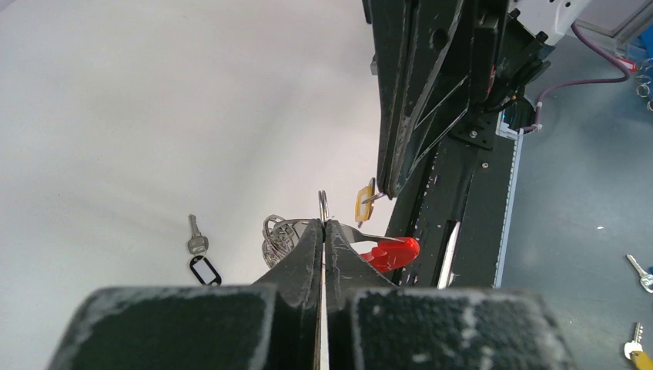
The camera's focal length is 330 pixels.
Less than 20 centimetres between the lens and the surface at column 440, row 259? (yes/no)

no

distance from the surface at column 372, row 233 to the surface at column 212, row 40? In centimetres, please. Answer in a sentence.

The distance is about 41.9 centimetres.

How far does the surface at column 130, row 27 lie from the point of view of this shot? In centimetres, please. Tell me briefly.

Roughly 55.4 centimetres from the viewpoint.

From where this photo was taken, how far away is the surface at column 222, row 38? In centimetres, please. Tell me briefly.

56.5 centimetres.

